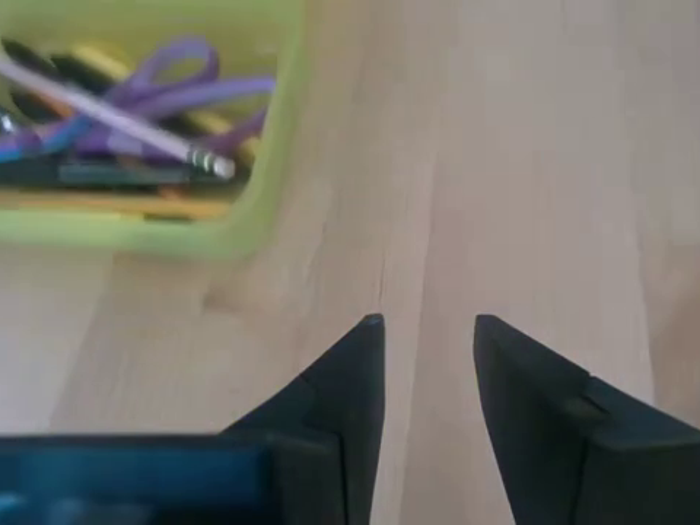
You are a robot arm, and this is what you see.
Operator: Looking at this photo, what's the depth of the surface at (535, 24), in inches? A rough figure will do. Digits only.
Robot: 10
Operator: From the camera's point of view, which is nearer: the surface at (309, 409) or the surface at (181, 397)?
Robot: surface at (309, 409)
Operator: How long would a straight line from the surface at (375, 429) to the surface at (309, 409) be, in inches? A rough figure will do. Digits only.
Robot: 1
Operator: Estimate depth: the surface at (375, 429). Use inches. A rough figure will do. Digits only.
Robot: 3
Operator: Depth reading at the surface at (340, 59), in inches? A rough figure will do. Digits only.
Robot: 11
